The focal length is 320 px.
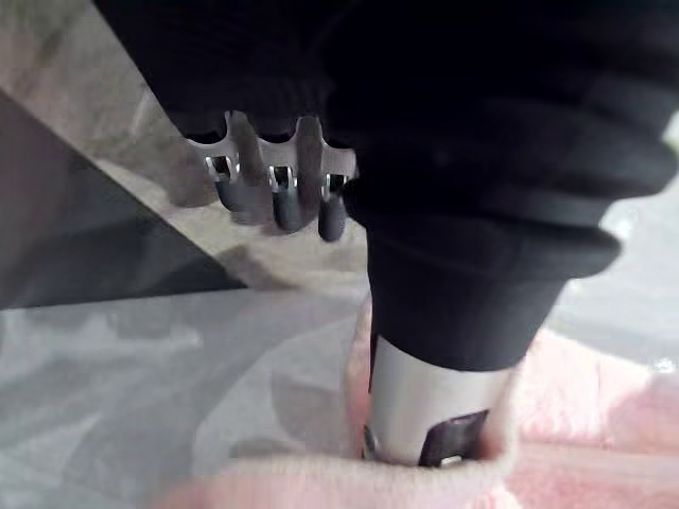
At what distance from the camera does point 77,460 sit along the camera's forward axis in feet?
0.698

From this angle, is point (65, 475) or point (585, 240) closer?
point (585, 240)

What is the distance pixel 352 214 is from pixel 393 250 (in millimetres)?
13

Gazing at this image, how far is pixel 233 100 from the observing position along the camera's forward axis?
7.6 centimetres

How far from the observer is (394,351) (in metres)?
0.078

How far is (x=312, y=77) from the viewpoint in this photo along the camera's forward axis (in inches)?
2.49

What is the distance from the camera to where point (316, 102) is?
2.73 inches

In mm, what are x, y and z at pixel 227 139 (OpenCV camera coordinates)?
(-42, -44, 112)

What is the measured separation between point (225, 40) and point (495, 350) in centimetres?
8.2

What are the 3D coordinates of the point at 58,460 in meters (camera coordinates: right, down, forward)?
(-0.200, 0.136, 0.216)

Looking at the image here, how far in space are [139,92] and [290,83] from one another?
0.063 metres

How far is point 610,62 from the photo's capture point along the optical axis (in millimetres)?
38

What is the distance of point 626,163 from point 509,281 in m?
0.024

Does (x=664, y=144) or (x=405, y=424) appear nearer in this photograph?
(x=664, y=144)

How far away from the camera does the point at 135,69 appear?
0.092 meters

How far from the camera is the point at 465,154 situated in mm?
50

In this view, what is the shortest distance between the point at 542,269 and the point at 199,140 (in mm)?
108

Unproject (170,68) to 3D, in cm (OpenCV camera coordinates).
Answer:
(-3.9, -4.3, 7.0)

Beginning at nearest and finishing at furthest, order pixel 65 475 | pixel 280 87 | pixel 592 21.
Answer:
pixel 592 21, pixel 280 87, pixel 65 475

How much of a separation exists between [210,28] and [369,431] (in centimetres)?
10.5

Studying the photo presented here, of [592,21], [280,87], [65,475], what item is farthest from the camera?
[65,475]

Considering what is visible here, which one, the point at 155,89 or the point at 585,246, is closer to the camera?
the point at 585,246

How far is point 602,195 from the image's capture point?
49 millimetres
